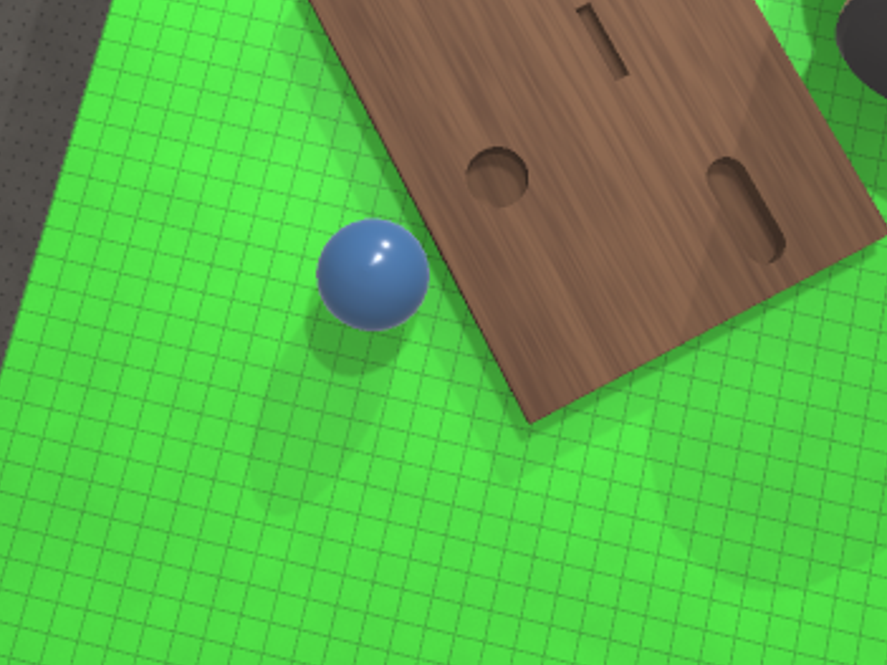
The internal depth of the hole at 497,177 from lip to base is 1 centimetre.
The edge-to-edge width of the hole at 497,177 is 2 centimetres.
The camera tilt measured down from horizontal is 88°.
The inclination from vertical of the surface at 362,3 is 90°.
